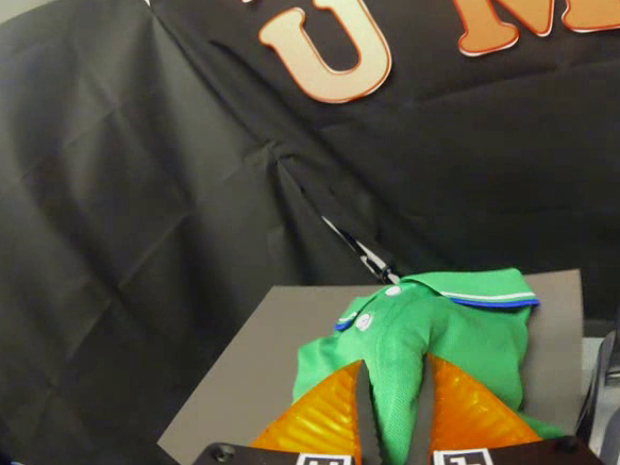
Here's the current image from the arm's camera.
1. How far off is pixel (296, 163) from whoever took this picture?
roughly 105.5 cm
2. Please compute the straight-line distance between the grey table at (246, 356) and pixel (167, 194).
roughly 70.0 cm
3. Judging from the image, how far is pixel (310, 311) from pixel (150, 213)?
roughly 69.6 cm
